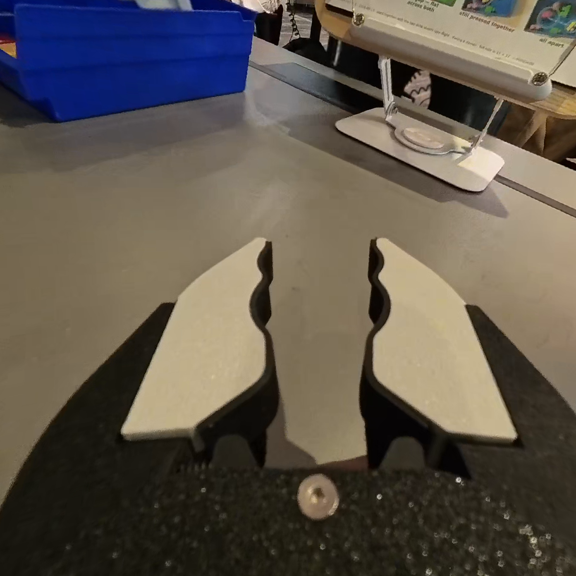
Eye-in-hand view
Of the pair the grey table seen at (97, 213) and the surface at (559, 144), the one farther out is the surface at (559, 144).
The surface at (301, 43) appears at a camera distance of 97.4 inches.
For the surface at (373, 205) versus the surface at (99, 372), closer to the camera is the surface at (99, 372).
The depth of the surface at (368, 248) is 11.3 inches.
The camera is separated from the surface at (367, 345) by 3.1 inches.
